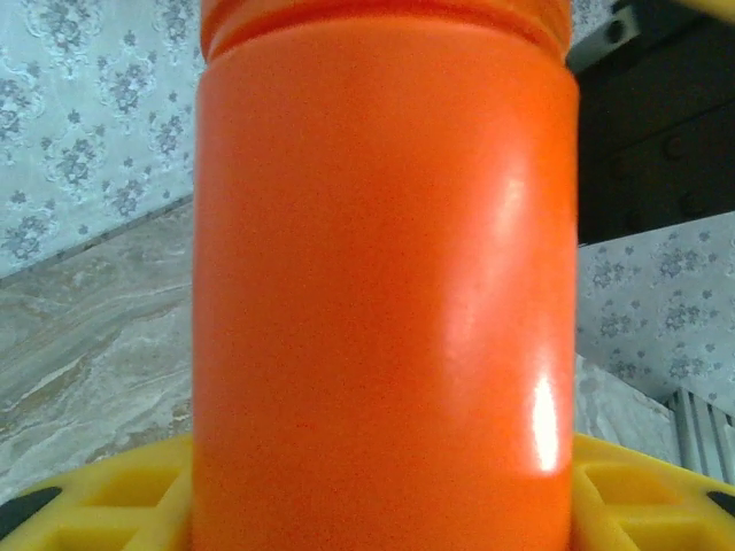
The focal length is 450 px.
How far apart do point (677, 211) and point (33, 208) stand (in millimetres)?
498

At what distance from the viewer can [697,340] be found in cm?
64.2

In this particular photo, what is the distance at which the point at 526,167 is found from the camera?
0.053m

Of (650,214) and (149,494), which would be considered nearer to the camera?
(149,494)

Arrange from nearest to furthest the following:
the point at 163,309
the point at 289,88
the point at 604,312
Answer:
the point at 289,88 < the point at 163,309 < the point at 604,312

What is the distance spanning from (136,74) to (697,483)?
517mm

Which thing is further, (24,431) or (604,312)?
(604,312)

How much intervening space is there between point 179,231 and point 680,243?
649 millimetres

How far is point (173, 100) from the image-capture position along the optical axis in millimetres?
496

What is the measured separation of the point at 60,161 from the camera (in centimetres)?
41.4

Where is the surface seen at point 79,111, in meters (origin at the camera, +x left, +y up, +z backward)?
(0.266, 0.149, -0.404)

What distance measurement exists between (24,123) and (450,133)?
1.468ft

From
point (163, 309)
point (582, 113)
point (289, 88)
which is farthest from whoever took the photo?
point (163, 309)

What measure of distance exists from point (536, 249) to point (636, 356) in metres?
0.757

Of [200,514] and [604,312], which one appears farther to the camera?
[604,312]

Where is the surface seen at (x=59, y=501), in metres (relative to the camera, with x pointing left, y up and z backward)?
(0.042, -0.030, -0.060)

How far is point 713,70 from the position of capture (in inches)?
3.99

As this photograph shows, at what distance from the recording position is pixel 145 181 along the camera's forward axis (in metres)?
0.525

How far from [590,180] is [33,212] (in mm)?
478

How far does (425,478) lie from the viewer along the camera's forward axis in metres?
0.050

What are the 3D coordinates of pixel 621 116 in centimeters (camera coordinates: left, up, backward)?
(-6.8, 4.4, -12.2)

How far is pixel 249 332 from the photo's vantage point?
53 millimetres

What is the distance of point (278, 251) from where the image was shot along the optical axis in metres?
0.051
